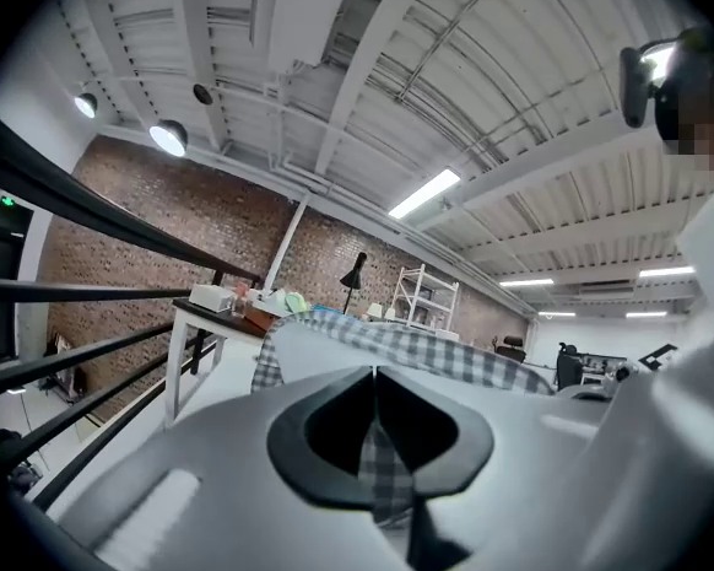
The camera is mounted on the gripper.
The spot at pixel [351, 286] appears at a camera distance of 101 cm.
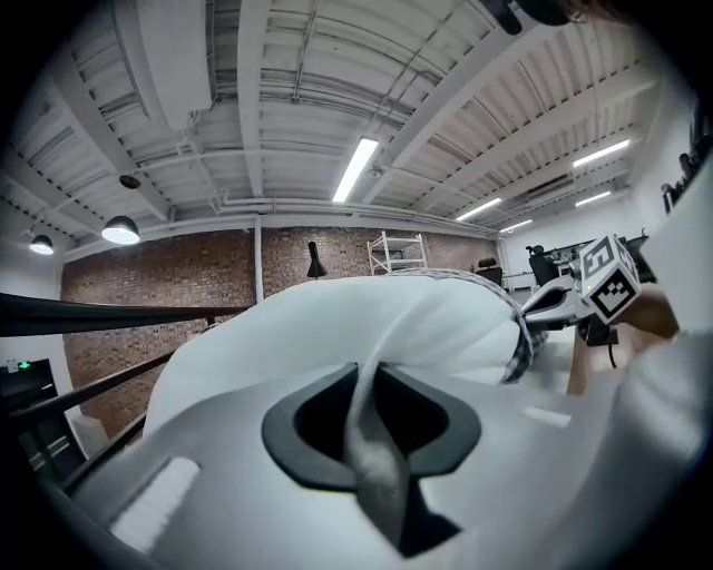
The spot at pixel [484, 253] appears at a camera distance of 527 cm.
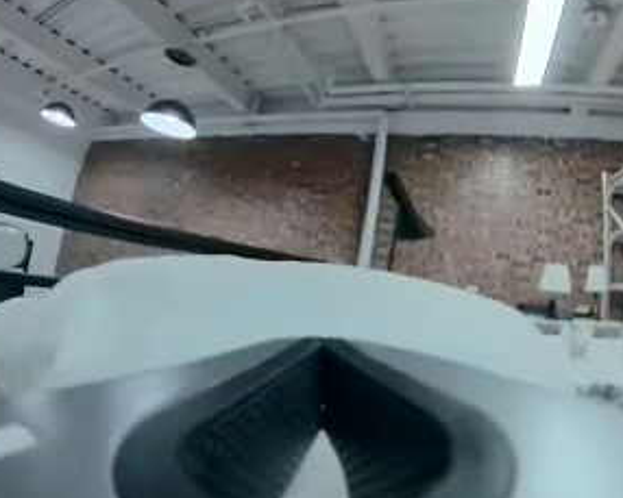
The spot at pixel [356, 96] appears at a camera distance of 299 cm.
